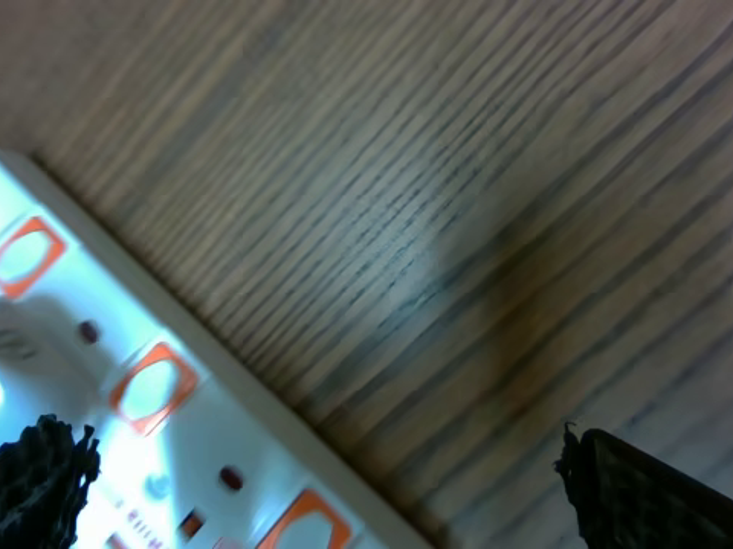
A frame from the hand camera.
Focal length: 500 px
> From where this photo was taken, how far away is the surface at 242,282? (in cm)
14.6
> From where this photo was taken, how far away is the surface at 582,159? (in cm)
12.7
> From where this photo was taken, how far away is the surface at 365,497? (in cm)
13.1
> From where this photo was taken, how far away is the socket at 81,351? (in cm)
12.8
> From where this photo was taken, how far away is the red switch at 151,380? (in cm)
12.7
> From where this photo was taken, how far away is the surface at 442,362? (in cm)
13.5
